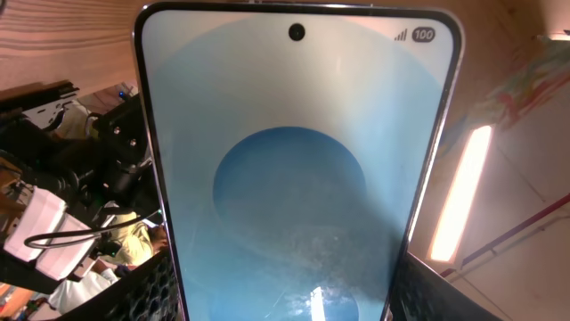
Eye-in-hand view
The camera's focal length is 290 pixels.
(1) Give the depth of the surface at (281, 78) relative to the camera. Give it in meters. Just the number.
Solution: 0.065
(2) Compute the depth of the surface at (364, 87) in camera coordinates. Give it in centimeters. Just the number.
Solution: 6.5
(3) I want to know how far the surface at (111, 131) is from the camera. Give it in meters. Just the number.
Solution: 0.315
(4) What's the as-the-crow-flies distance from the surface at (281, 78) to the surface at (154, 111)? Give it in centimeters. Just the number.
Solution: 3.2
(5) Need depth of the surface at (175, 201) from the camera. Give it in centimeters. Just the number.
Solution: 8.0
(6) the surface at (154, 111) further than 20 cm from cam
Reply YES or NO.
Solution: NO
